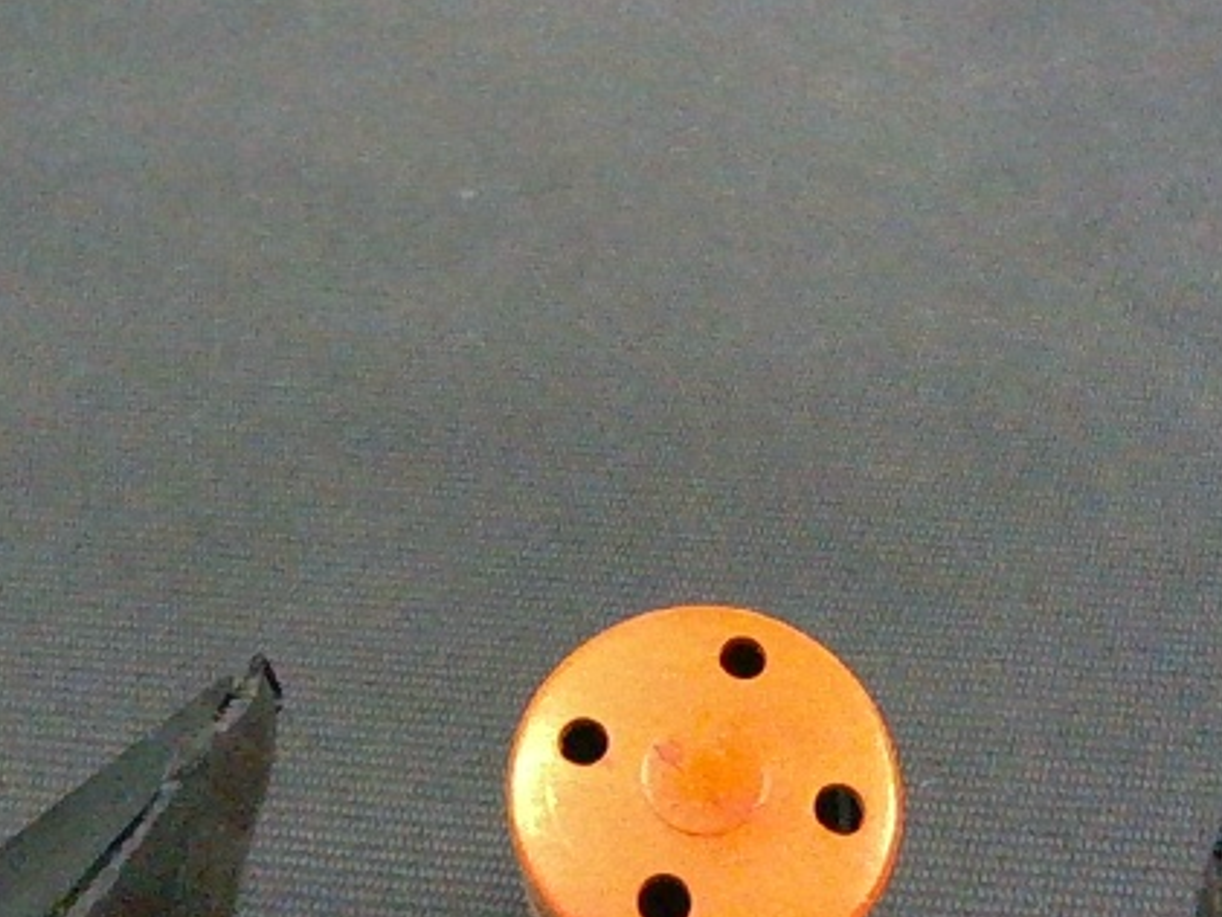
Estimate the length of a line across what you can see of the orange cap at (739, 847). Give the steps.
Real size ≈ 4.2 cm
Edges: (528, 901), (902, 806)
Size in the image = √((902 − 528)² + (901 − 806)²) = 386 px
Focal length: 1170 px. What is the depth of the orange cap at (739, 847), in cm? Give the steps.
Depth = focal length × real size / size in the image = 1170 × 4.2 / 386 = 12.7 cm
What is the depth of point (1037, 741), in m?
0.220
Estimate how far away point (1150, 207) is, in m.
0.330
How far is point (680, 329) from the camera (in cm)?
29.6
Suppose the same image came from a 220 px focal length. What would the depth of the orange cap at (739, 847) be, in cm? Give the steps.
Depth = focal length × real size / size in the image = 220 × 4.2 / 386 = 2.4 cm
